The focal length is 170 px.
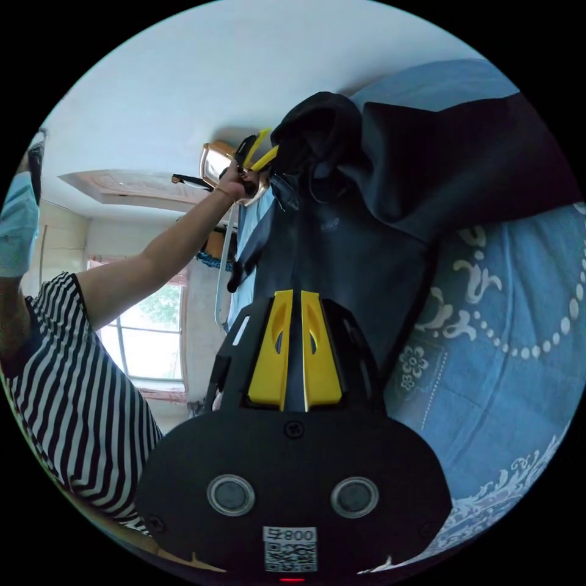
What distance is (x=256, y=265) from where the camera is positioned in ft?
1.923

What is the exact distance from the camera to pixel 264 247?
1.751ft
